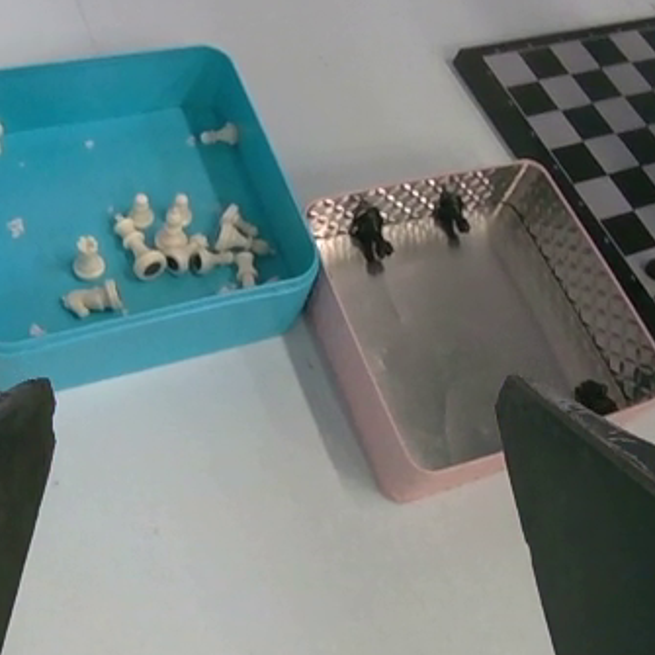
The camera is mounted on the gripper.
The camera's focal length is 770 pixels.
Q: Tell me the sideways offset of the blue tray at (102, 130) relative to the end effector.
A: 11.7 centimeters to the left
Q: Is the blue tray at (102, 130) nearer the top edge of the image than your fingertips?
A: yes
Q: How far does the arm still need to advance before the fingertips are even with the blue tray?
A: 31.9 centimeters
